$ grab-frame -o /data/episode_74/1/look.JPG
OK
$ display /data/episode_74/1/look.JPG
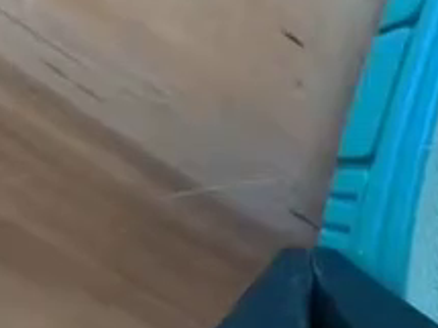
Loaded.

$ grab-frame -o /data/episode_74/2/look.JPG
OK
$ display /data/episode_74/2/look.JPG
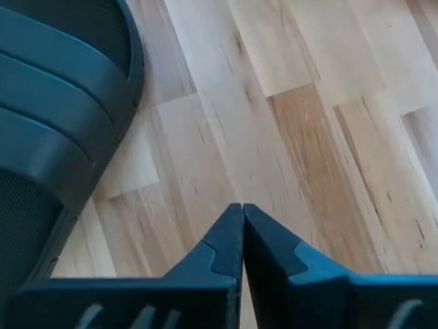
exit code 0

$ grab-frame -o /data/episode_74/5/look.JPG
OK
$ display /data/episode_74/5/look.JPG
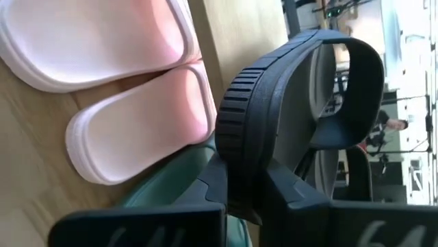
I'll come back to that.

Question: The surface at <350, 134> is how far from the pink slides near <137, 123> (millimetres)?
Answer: 202 mm.

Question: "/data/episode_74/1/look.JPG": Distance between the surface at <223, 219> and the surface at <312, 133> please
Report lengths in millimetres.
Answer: 24 mm.

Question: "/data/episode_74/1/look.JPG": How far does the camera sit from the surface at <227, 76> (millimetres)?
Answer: 122 mm.

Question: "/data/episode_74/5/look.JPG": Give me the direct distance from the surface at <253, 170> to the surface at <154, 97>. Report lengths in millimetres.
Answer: 187 mm.

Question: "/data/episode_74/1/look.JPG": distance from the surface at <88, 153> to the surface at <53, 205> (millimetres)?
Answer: 10 mm.

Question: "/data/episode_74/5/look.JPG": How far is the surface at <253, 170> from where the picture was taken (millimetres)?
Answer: 87 mm.

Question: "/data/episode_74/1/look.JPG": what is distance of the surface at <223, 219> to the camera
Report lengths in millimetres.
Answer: 123 mm.

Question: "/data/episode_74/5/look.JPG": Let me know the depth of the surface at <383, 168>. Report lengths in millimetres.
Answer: 3443 mm.

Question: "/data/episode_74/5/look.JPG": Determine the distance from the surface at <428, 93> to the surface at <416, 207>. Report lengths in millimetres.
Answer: 4276 mm.

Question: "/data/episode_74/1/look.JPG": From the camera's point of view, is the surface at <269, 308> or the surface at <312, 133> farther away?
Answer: The surface at <312, 133>.

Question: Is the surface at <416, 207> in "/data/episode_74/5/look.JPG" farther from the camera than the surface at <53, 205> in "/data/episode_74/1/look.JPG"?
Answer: No.

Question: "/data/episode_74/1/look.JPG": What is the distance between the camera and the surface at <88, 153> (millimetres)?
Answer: 114 mm.

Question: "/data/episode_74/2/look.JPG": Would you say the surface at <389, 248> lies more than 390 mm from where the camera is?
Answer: No.

